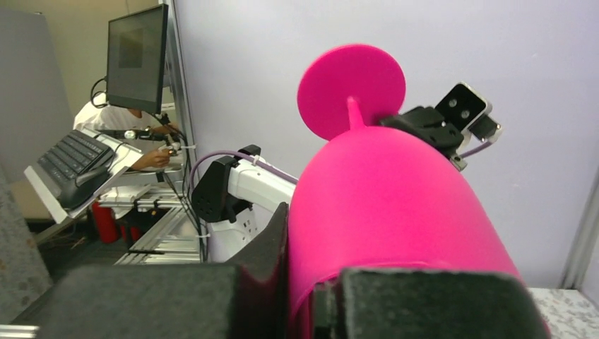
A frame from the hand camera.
Ranking pixel x=286, y=39 and pixel x=322, y=260 by depth, the farther comes out as pixel x=286, y=39.
Ranking pixel x=101, y=67 and pixel x=360, y=261 by depth, the farther comes out as pixel x=101, y=67.
Ranking pixel x=318, y=222 and pixel x=244, y=241 by depth, the farther comes out as pixel x=244, y=241.
Pixel x=343, y=51 has a depth from the camera of 19.0 centimetres.
In the real scene, pixel x=318, y=222 and pixel x=343, y=51 are separated by 13.7 centimetres, point to point.
